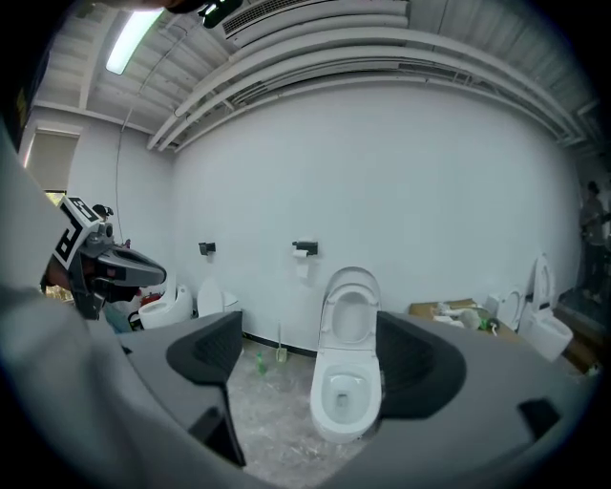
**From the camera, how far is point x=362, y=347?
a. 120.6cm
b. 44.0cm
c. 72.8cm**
c.

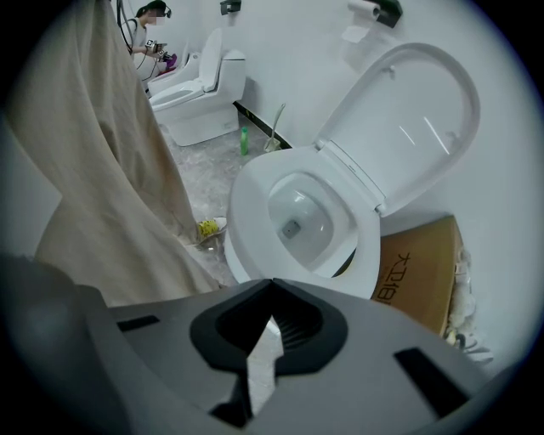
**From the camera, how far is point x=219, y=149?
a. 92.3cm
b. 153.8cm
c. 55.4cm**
a.

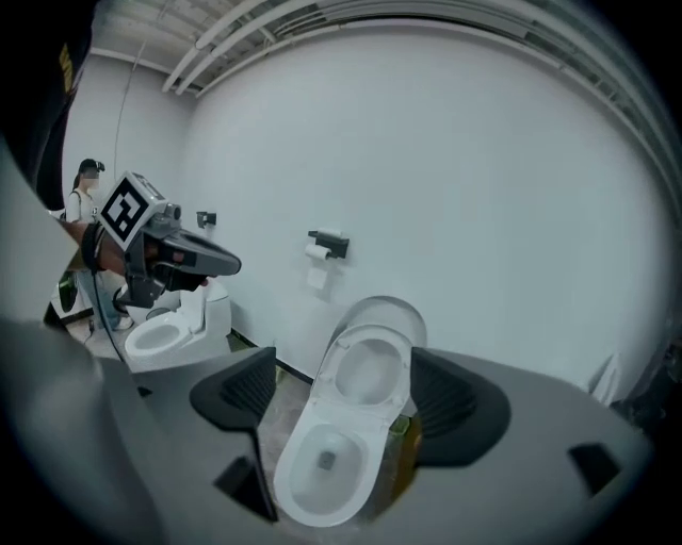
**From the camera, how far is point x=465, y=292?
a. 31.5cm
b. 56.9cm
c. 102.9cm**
b.

